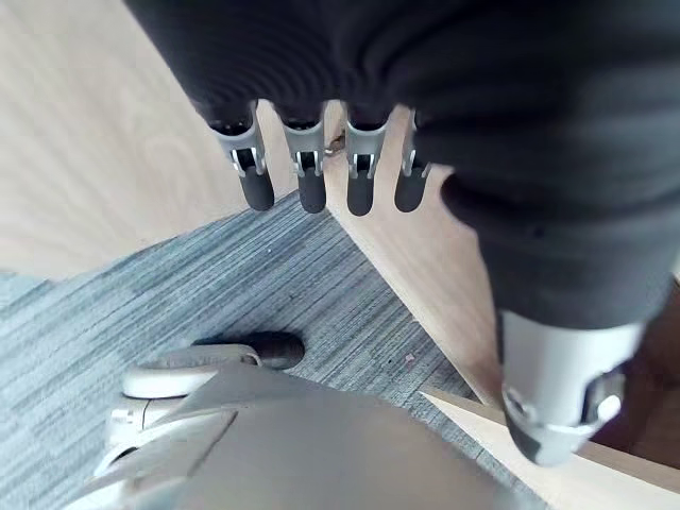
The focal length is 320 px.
- How far does the camera sit from point [174, 448]? In cm, please.
- 12.9 cm
- How far does the camera sit from point [356, 390]? In cm, please.
- 60.1 cm
- How far does the camera sit from point [199, 97]? In cm, please.
- 8.6 cm
